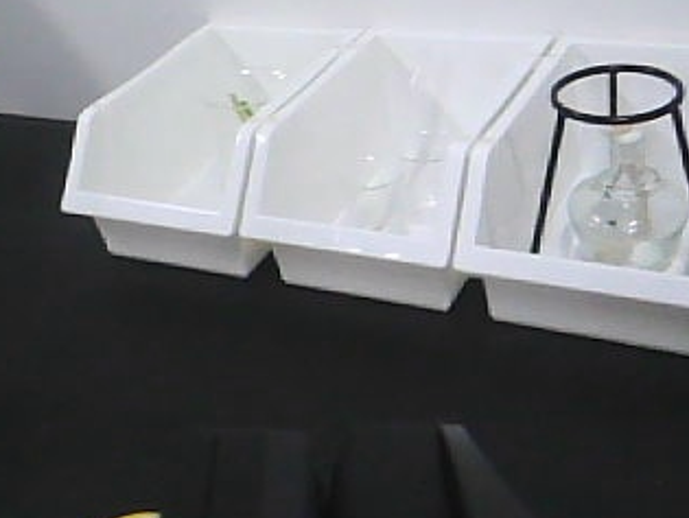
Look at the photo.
> Tell me the distance from the viewpoint to the point at column 243, row 328.
A) 149.5 centimetres
B) 74.1 centimetres
C) 18.2 centimetres
D) 36.7 centimetres
B
> how far away is the point at column 92, row 86 from the camera in this shot
A) 48.3 centimetres
B) 104.4 centimetres
B
> Give me the range from the camera to the point at column 536, row 278.
A) 38.3 centimetres
B) 182.6 centimetres
C) 108.5 centimetres
D) 64.4 centimetres
D
> Camera distance of the point at column 14, row 116?
A) 111.4 centimetres
B) 205.4 centimetres
A
> What's the depth to the point at column 355, row 151?
A) 149.3 centimetres
B) 84.0 centimetres
C) 265.4 centimetres
D) 47.3 centimetres
B
> Guess how far the point at column 399, row 352 is from the lens.
A) 35.3 centimetres
B) 69.3 centimetres
B
> Where along the depth axis is the point at column 222, row 287, counting from the camera?
A) 78.9 centimetres
B) 153.6 centimetres
A
